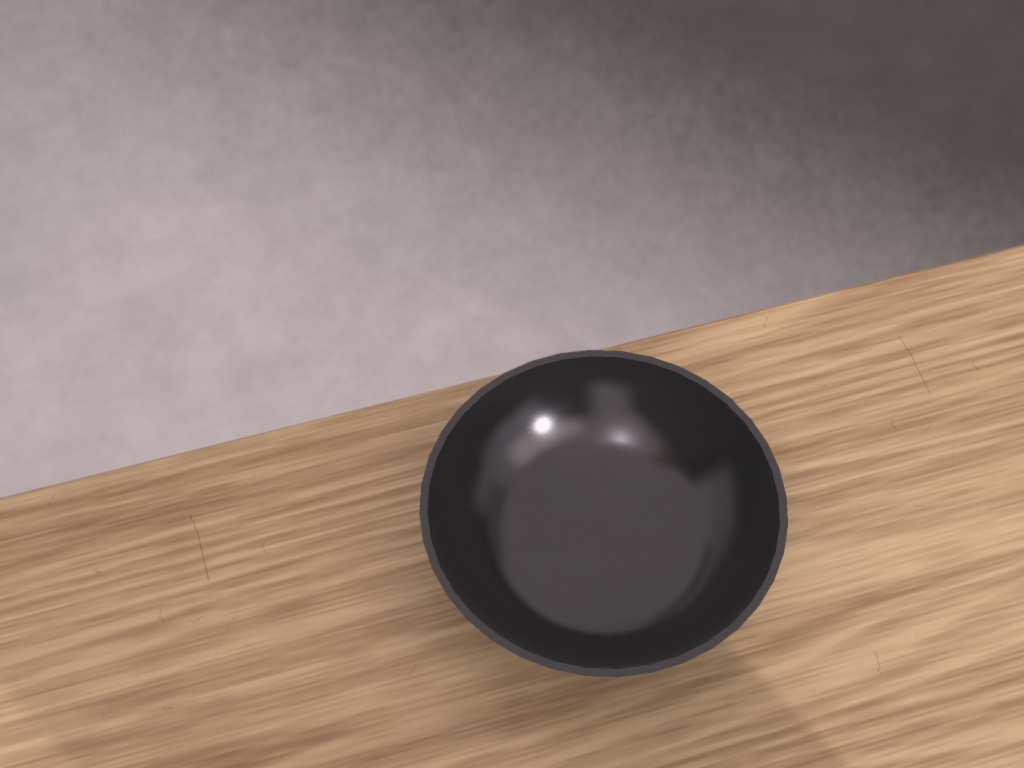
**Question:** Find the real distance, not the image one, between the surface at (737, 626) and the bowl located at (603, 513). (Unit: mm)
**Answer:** It comes to 82mm.

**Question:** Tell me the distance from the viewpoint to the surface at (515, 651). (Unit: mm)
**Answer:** 625mm from the camera.

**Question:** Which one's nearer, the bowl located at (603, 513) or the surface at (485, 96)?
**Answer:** It looks like the bowl located at (603, 513) is nearer.

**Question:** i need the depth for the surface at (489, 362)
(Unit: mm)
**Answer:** That's 1841mm.

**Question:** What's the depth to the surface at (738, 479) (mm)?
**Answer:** 680mm.

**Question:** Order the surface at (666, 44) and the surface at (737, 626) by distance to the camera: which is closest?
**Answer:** The surface at (737, 626), I think.

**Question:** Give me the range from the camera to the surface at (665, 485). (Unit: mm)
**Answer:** The depth is 697mm.

